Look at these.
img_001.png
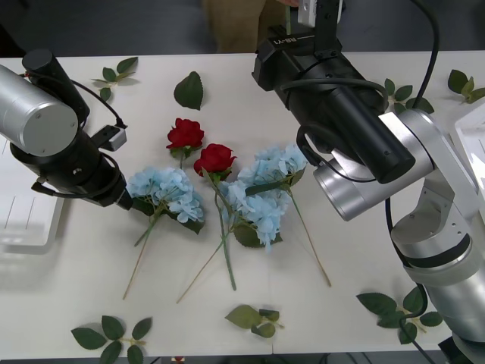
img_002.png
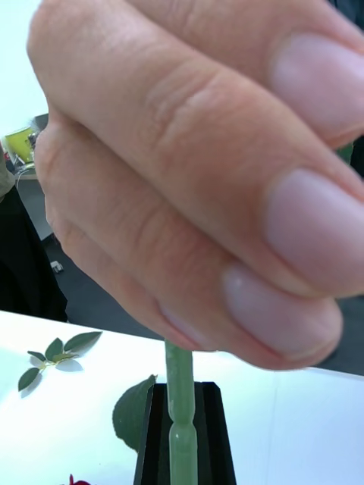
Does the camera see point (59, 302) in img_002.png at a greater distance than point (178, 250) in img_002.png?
Yes

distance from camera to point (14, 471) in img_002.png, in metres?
0.40 meters

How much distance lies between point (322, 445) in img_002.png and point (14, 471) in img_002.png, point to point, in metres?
0.40 meters

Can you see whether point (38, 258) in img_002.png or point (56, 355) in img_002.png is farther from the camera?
Point (38, 258) in img_002.png

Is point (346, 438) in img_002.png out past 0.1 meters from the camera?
Yes

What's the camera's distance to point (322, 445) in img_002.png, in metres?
0.35 meters

